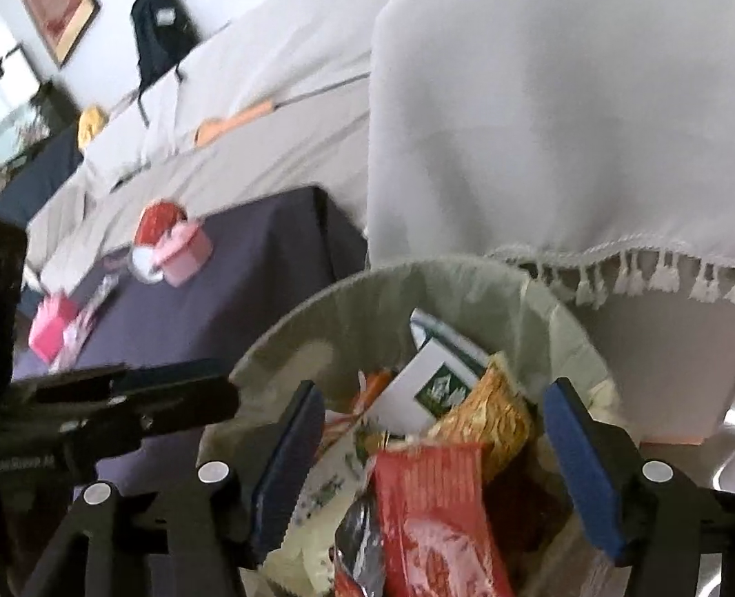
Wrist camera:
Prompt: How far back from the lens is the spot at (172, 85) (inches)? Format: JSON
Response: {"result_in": 47.0}

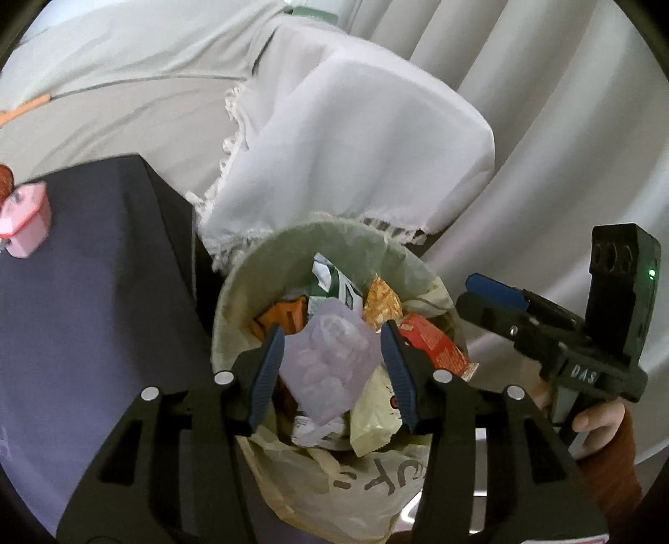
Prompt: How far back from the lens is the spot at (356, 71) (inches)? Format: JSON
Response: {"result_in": 7.1}

